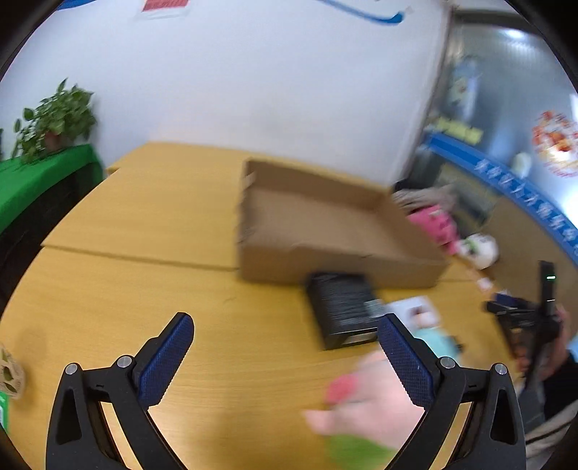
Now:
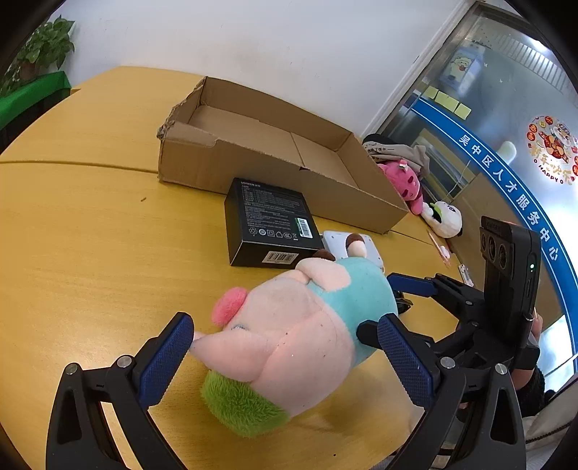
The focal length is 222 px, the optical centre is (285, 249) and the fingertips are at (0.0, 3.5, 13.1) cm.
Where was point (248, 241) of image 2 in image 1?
[338, 333]
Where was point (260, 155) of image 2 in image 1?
[331, 254]
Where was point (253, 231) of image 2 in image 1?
[339, 323]
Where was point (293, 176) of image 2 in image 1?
[356, 263]
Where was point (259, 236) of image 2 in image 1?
[345, 327]
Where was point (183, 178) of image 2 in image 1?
[262, 275]
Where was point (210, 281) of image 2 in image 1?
[309, 367]
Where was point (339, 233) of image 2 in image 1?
[399, 302]
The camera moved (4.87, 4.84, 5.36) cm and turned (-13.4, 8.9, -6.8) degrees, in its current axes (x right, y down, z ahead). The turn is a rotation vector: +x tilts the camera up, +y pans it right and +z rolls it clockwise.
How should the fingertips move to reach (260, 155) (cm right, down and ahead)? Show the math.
Same point in image 1: (331, 254)
Lens distortion: too large to triangulate
Estimated depth ≈ 24.2 cm
Right of the camera ≈ -3.0 cm
Down from the camera ≈ -11.0 cm
Offset = (right, down, depth) - fingertips = (-3.0, -11.0, 24.2) - (0.0, 3.5, 13.1) = (-3.0, -14.5, 11.1) cm
If I closed now, would that point be between the fingertips? no
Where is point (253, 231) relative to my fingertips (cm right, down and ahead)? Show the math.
Same point in image 1: (339, 323)
Lens distortion: too large to triangulate
Estimated depth ≈ 21.9 cm
Right of the camera = (x - centre x) × depth / focal length = (253 - 285) × 21.9 / 222 = -3.2 cm
Down from the camera = (y - centre y) × depth / focal length = (231 - 249) × 21.9 / 222 = -1.8 cm
Offset = (right, down, depth) - fingertips = (-3.2, -1.8, 21.9) - (0.0, 3.5, 13.1) = (-3.2, -5.3, 8.8) cm
If I closed now, would that point be between the fingertips? no
